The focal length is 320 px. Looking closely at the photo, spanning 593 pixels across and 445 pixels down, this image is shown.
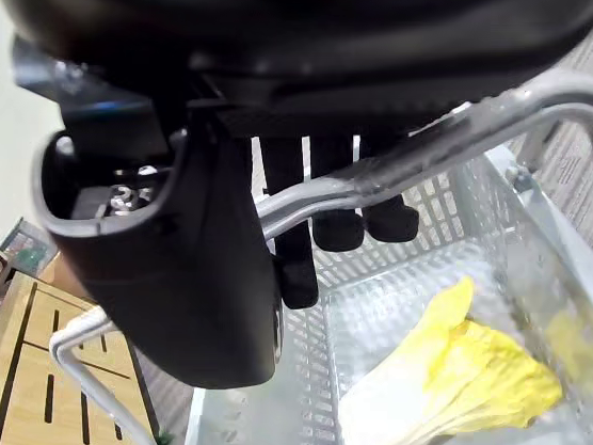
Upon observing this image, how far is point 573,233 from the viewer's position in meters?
0.158

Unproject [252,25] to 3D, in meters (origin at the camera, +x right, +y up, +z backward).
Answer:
(-0.006, 0.027, -0.044)

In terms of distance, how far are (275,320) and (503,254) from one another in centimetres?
22.9

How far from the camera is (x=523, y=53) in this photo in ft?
0.165

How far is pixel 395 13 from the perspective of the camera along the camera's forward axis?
0.143 feet

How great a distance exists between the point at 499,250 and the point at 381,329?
0.504ft

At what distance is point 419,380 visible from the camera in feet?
0.908

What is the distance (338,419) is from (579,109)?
1.120 ft

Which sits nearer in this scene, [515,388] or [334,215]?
[334,215]

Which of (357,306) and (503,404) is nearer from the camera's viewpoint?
(503,404)

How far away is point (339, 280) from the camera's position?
16.51 inches

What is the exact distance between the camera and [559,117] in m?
0.069

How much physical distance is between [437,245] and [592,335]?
20.8cm

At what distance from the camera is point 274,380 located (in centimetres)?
29.3

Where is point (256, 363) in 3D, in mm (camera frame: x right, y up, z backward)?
(-11, -38, -88)

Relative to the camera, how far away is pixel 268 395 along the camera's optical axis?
0.918 ft

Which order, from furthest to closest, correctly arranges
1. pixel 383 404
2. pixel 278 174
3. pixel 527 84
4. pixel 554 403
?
pixel 383 404 → pixel 554 403 → pixel 278 174 → pixel 527 84
